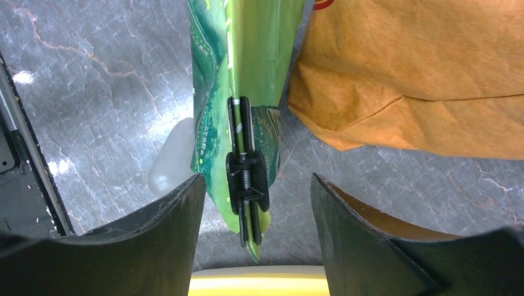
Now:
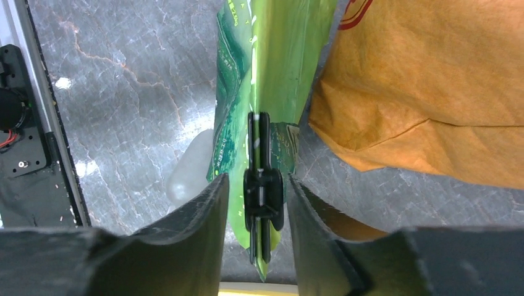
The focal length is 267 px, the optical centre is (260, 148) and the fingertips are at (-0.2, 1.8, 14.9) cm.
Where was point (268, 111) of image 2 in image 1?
[247, 95]
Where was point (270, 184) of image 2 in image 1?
[254, 167]
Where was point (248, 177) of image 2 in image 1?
[230, 162]
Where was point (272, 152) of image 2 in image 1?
[255, 135]
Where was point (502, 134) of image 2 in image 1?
[470, 106]
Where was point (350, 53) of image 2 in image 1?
[326, 33]
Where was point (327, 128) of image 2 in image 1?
[306, 110]
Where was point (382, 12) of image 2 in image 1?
out of view
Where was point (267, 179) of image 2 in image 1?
[251, 161]
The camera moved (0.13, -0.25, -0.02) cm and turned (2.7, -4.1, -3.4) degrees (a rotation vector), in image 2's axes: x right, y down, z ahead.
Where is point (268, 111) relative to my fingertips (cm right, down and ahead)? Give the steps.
In image 1: (247, 95)
Lens distortion: small
With the camera's turn undone = (247, 95) rotated by (-2.7, 4.1, 3.4) degrees = (269, 108)
Disparity in y = 108 - 111 = -3 px, too small to triangulate
Depth ≈ 18.8 cm
Right of the camera = (x - centre x) * depth / focal length = (268 - 260) * 18.8 / 267 = 0.6 cm
Down from the camera = (y - centre y) * depth / focal length = (111 - 148) * 18.8 / 267 = -2.6 cm
From the fingertips = (right, down, depth) - fingertips = (0.6, -2.6, 18.8) - (-0.2, 1.8, 14.9) = (0.8, -4.4, 3.9) cm
Between the fingers? no
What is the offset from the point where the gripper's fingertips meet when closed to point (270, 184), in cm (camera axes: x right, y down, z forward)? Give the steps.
In image 1: (254, 167)
Lens distortion: small
With the camera's turn undone = (254, 167) rotated by (-2.7, 4.1, 3.4) degrees = (272, 180)
Disparity in y = 180 - 184 = -4 px, too small to triangulate
Depth ≈ 15.9 cm
Right of the camera = (x - centre x) * depth / focal length = (270 - 260) * 15.9 / 267 = 0.6 cm
Down from the camera = (y - centre y) * depth / focal length = (184 - 148) * 15.9 / 267 = 2.1 cm
From the fingertips = (right, down, depth) - fingertips = (0.6, 2.1, 15.9) - (-0.2, 1.8, 14.9) = (0.8, 0.3, 1.0) cm
Between the fingers? maybe
